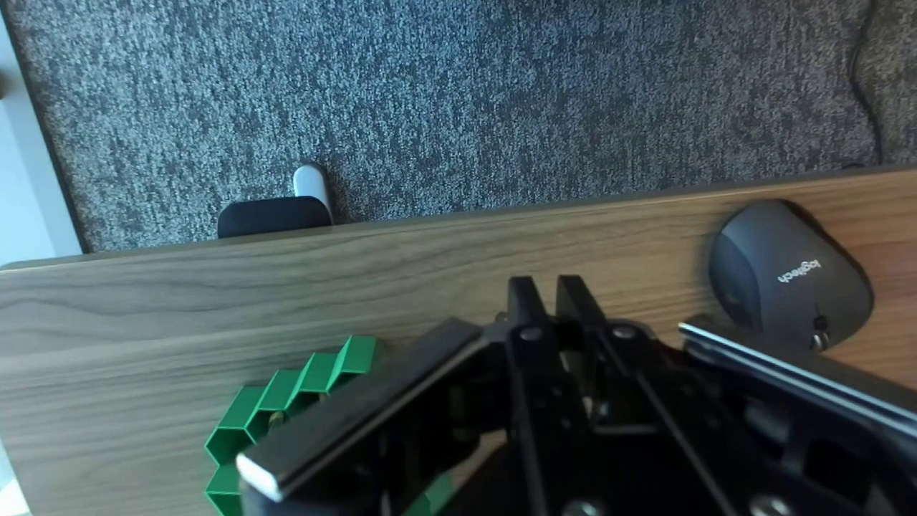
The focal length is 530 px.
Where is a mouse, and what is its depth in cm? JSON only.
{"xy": [788, 275], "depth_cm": 27.0}
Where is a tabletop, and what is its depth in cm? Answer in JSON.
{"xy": [180, 309], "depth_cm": 29.9}
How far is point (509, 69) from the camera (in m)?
0.96
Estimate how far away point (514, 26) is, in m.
0.94
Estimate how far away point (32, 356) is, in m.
0.30
